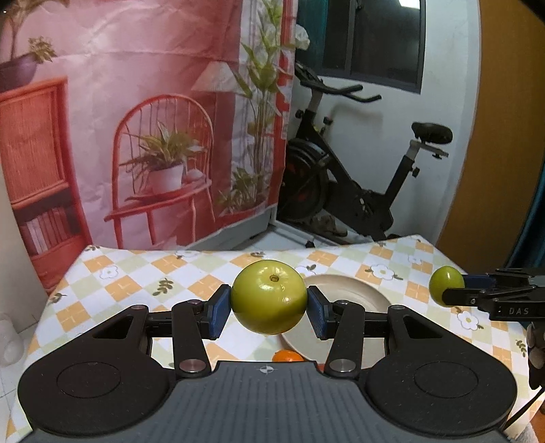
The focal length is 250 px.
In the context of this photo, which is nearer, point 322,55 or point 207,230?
point 207,230

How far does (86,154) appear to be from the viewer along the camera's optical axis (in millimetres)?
549

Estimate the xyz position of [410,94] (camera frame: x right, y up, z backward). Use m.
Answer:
(0.808, 0.764, -1.122)

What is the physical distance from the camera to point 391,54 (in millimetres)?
1164

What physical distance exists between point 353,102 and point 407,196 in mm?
656

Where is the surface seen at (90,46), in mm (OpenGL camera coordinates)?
(-463, 483, -410)

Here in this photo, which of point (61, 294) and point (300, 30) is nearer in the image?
point (61, 294)

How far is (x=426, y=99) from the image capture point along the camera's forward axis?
107.7 centimetres

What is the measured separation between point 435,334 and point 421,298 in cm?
44.6

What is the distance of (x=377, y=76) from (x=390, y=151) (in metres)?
0.514

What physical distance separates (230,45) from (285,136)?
23.27 inches

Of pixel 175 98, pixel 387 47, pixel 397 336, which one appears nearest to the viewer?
pixel 397 336

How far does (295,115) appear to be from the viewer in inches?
52.89

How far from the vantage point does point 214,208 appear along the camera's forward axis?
42.33 inches

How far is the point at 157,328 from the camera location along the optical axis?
9.1cm

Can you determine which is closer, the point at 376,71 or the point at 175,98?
the point at 175,98

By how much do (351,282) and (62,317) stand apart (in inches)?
20.21

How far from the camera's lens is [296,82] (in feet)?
4.232

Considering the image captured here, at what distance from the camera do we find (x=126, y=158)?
0.665 meters

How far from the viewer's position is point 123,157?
655 mm

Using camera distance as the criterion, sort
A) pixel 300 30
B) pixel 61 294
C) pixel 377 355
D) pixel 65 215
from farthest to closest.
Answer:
1. pixel 300 30
2. pixel 65 215
3. pixel 61 294
4. pixel 377 355

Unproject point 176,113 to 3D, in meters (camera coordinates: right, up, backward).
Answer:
(-0.300, 0.387, -0.742)

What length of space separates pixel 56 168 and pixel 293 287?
69.3 centimetres
